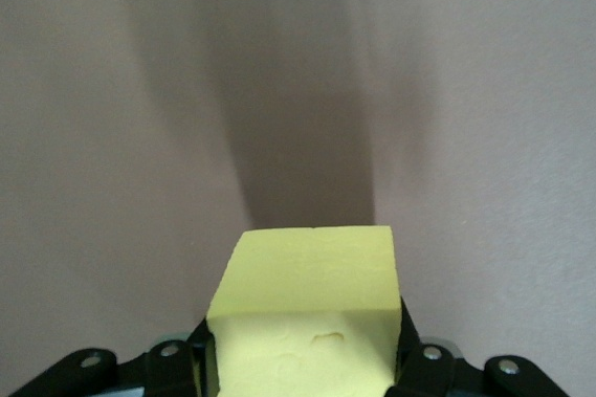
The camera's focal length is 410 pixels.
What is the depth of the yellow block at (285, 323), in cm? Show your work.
Real size ≈ 5.6 cm
Endpoints: (208, 323), (399, 323)
Size in the image = 399 − 208 = 191 px
Depth = focal length × real size ÷ size in the image = 410 × 5.6 ÷ 191 = 12.0 cm
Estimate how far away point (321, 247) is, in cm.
15.1
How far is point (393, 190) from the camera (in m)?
0.20
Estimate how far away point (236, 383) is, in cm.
12.1
